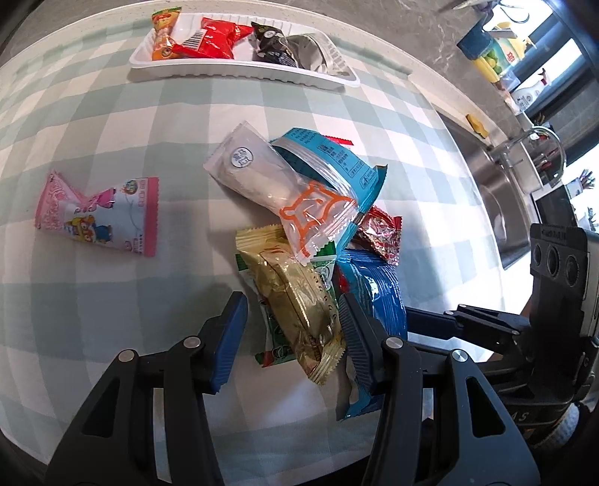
The pink packet at column 97, row 213 is not as close as the gold packet at column 296, row 307 to which side edge of the photo, right or left?
A. left
B. right
B
Looking from the camera, where would a wedge on the gold packet at column 296, row 307 stop it from drifting sideways into the pink packet at column 97, row 213, left or right?
A. left
B. right
A
